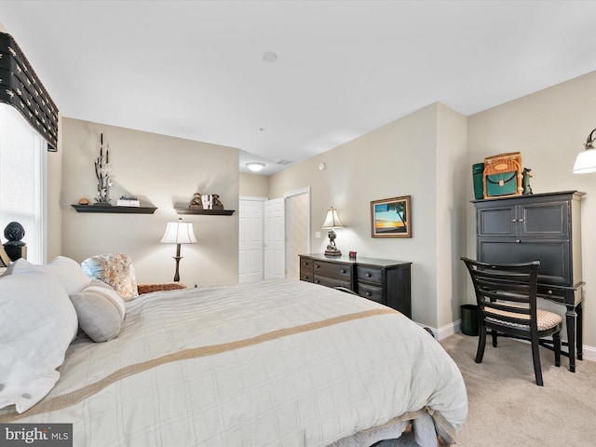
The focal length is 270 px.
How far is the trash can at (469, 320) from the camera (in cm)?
308.0
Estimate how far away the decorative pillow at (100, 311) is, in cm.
112.9
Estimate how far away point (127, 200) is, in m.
3.48
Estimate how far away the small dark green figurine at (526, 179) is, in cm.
266.6
